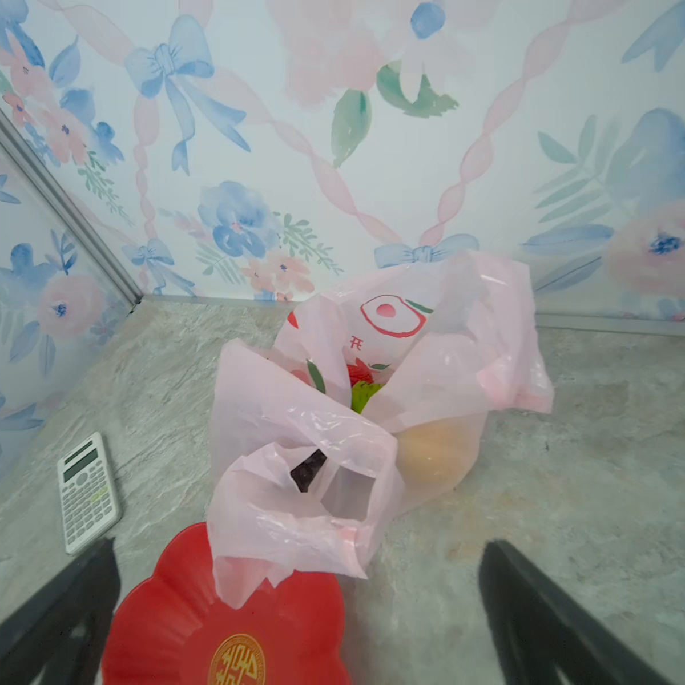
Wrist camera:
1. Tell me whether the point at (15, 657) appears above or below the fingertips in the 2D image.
Below
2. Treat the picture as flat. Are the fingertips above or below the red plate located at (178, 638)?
Above
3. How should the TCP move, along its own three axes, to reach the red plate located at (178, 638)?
Left by 12.3 centimeters, down by 35.2 centimeters and forward by 16.9 centimeters
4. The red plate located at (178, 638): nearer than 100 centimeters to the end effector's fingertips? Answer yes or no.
Yes
